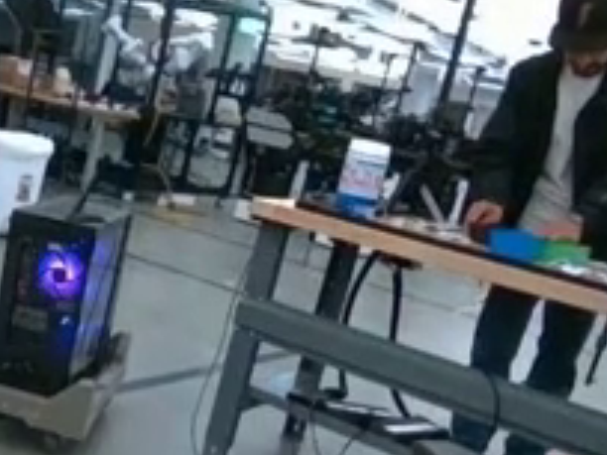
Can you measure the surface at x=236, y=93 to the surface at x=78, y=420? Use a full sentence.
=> The distance separating the surface at x=236, y=93 and the surface at x=78, y=420 is roughly 2.78 meters.
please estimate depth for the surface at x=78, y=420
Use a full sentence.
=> The camera is separated from the surface at x=78, y=420 by 2.68 meters.
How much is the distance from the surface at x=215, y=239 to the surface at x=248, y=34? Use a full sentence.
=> In the real scene, the surface at x=215, y=239 and the surface at x=248, y=34 are separated by 1.08 meters, point to point.
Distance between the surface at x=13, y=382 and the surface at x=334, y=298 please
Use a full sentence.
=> The real-world distance between the surface at x=13, y=382 and the surface at x=334, y=298 is approximately 0.94 meters.
